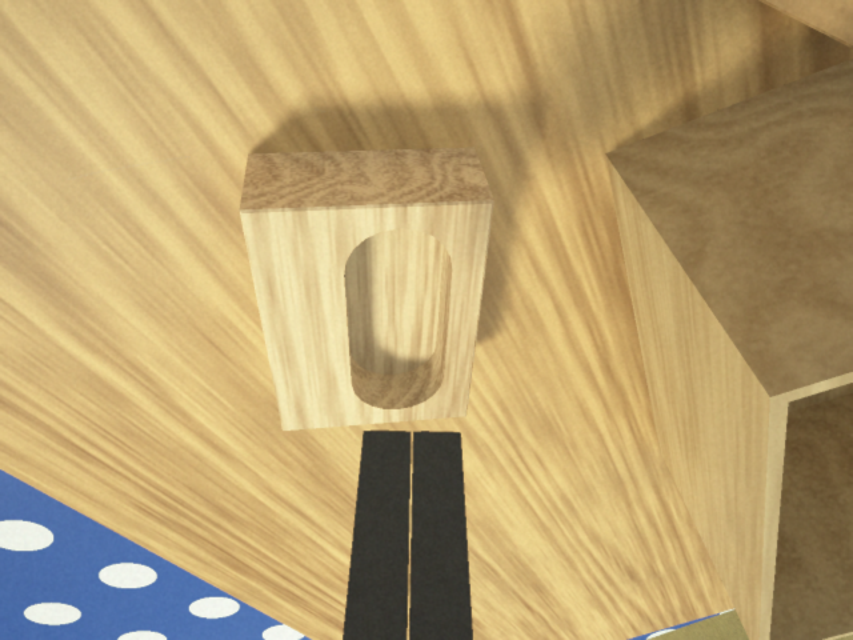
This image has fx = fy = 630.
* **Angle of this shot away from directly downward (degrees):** 44
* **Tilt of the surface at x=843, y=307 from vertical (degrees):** 0
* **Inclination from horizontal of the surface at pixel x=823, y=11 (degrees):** 0
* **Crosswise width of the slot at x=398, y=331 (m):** 0.023
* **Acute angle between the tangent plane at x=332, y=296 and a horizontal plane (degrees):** 0
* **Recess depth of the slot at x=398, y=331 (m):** 0.012
